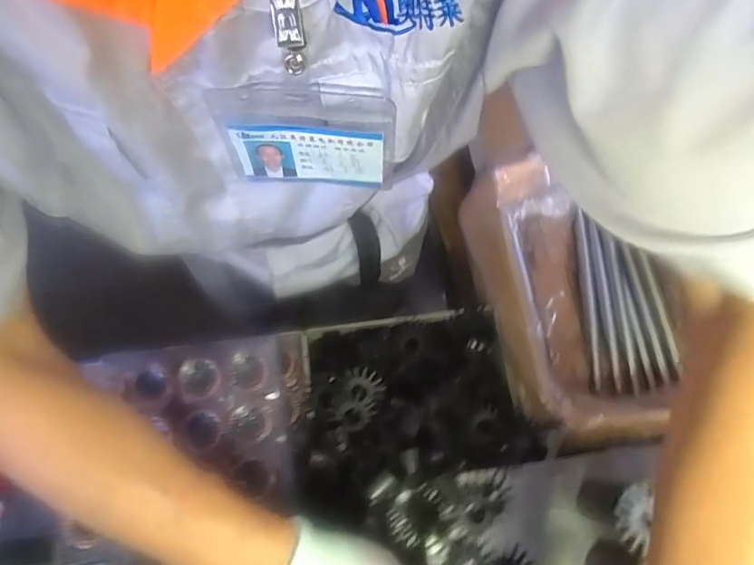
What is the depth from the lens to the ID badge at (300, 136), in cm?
29.6
